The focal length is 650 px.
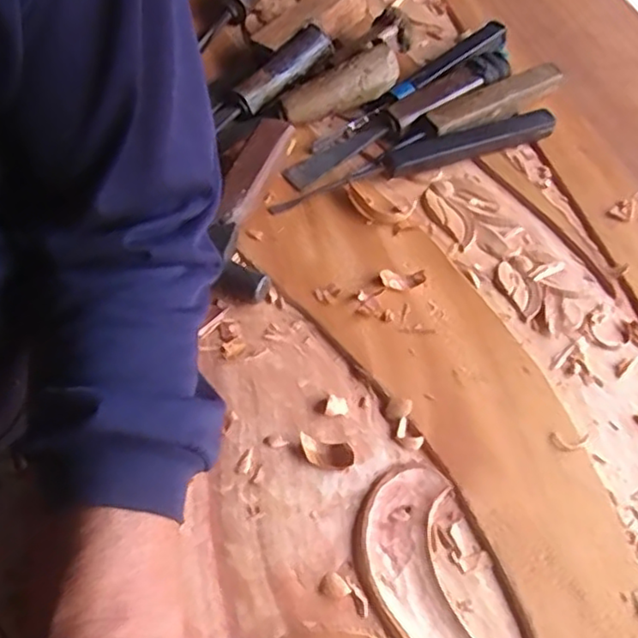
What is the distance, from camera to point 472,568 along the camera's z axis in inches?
13.76

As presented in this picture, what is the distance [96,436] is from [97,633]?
0.082 m

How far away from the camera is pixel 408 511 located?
365 mm

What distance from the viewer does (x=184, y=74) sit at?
0.311 m

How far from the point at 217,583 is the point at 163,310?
14.7 cm

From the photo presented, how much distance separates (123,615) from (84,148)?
0.203 metres

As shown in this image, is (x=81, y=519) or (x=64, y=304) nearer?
(x=81, y=519)

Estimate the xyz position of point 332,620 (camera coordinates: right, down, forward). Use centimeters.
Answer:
(0.7, 15.5, 33.4)

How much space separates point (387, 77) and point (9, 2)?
0.359m

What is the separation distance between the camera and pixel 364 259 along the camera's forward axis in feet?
1.529

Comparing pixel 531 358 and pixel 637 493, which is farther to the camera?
pixel 531 358

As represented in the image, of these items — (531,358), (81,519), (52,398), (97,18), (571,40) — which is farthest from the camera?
(571,40)

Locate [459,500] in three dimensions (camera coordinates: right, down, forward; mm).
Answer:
(80, 103, 368)

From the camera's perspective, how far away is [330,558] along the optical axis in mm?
350

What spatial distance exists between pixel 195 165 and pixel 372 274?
162mm

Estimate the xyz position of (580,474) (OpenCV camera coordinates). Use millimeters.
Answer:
(152, 91, 378)

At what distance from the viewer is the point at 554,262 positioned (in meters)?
0.467

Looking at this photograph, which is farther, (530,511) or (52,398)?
(530,511)

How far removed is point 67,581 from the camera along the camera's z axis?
0.279 meters

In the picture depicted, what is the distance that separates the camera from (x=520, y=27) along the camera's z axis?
2.031 ft

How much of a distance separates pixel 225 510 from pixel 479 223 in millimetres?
279

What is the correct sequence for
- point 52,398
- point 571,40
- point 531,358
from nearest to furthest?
point 52,398 < point 531,358 < point 571,40

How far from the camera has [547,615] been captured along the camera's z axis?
33.3 cm
